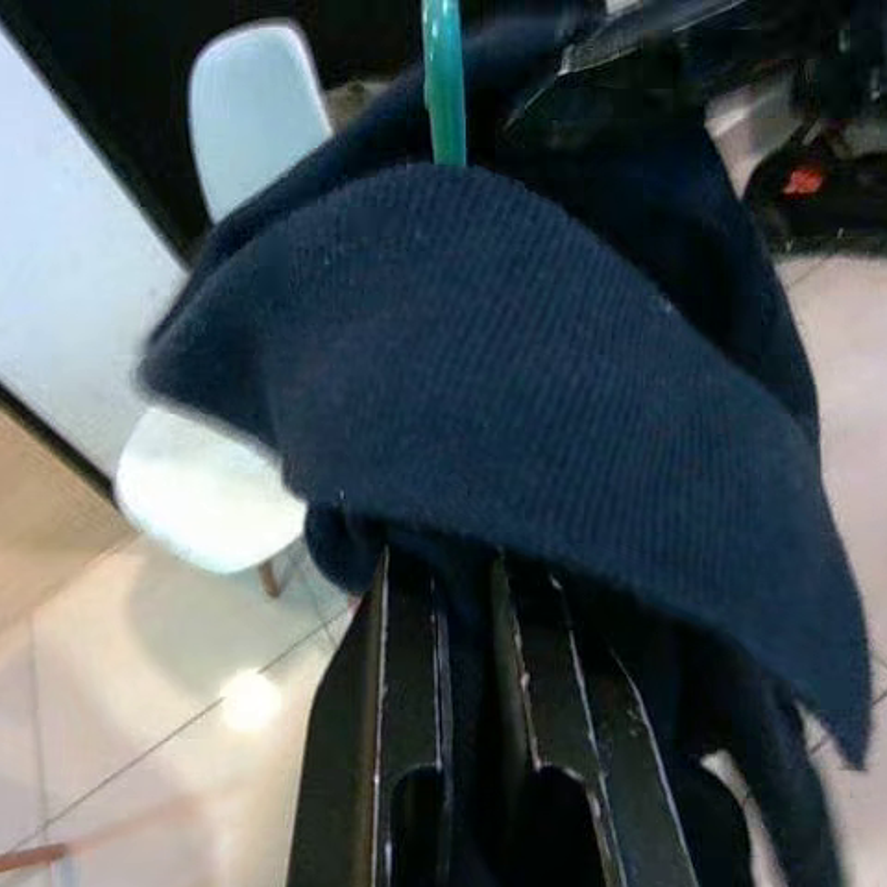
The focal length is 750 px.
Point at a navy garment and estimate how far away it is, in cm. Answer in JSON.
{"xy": [536, 355], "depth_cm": 8.0}
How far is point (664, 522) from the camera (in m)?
0.075
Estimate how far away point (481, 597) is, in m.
0.083
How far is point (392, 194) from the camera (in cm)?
9.1
